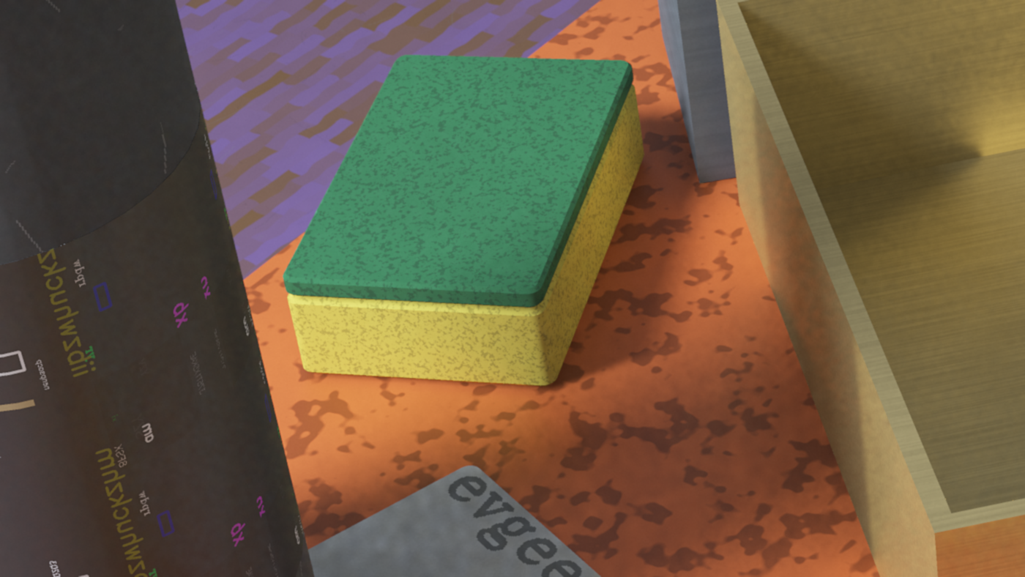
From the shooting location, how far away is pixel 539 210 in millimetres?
761

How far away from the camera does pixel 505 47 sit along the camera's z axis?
2.209m

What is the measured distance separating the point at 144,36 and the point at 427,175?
22.9cm

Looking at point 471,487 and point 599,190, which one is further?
point 599,190

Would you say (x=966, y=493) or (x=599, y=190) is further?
(x=599, y=190)

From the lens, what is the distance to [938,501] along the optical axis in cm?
59.8

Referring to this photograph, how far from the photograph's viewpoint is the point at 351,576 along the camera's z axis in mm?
705

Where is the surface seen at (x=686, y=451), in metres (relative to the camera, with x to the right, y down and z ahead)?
(0.043, 0.040, 0.726)

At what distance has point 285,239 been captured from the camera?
6.711 feet

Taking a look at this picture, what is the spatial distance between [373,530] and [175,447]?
12.8 cm

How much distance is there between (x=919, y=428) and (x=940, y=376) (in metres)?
0.021

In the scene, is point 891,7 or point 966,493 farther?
point 891,7

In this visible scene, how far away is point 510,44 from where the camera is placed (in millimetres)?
2211

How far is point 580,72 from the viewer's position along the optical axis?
0.812m

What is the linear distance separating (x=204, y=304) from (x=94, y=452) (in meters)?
0.037

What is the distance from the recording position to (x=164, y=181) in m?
0.572

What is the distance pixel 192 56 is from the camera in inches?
89.05

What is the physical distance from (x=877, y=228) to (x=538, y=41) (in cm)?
143.7

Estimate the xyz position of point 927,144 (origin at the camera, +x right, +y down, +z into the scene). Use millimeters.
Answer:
(113, -39, 799)

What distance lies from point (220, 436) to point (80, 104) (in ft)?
0.298

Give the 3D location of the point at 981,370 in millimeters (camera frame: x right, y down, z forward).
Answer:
(117, 20, 731)
